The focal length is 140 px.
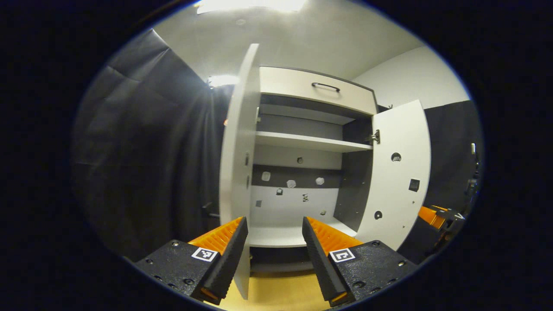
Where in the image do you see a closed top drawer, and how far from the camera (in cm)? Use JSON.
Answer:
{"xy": [317, 91], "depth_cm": 42.7}

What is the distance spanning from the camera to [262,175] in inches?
26.26

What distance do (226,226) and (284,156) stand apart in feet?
1.914

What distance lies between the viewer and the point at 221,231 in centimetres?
10.0

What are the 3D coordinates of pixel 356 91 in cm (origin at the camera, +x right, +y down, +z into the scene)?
(33.4, -31.6, 45.0)

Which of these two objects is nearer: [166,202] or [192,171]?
[166,202]

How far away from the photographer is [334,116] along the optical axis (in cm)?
58.3

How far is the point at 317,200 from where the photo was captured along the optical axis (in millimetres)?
696

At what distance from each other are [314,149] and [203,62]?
1.329 m

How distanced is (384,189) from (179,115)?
1.050 metres

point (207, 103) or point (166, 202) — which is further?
point (207, 103)

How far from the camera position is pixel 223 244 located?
82mm

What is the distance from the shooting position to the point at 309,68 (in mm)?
1066

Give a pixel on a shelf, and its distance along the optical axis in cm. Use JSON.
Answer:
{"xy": [311, 141], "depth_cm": 45.1}

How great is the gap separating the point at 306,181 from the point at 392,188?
429mm

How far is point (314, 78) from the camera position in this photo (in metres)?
0.431

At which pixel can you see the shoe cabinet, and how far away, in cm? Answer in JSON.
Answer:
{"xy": [303, 181], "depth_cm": 68.9}

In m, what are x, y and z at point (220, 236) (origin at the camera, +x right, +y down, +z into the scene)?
(-0.047, 0.076, 0.092)

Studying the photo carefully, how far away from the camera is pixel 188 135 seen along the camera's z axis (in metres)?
0.739

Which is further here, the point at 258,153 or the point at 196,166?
the point at 196,166
